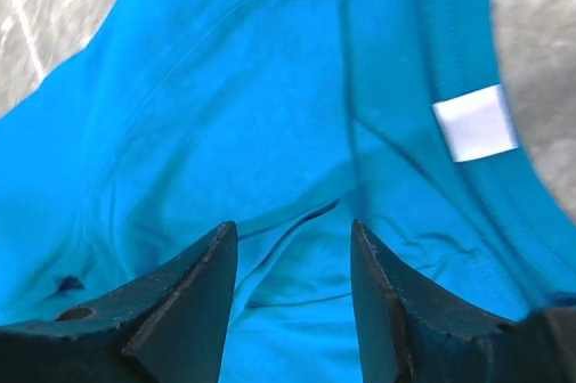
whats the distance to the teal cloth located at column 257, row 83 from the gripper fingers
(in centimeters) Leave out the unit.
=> 7.6
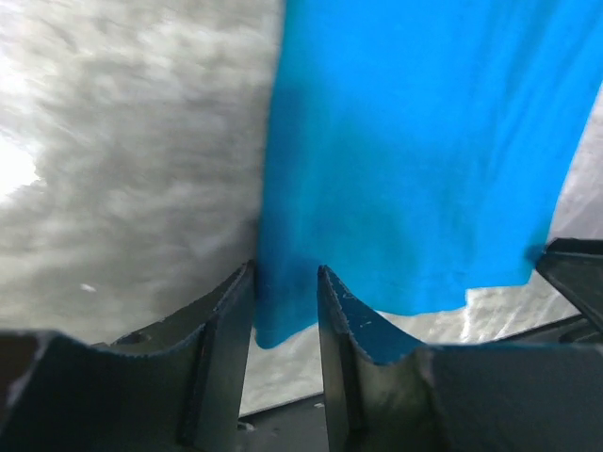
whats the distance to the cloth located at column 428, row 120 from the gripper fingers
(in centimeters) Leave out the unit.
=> 9.5
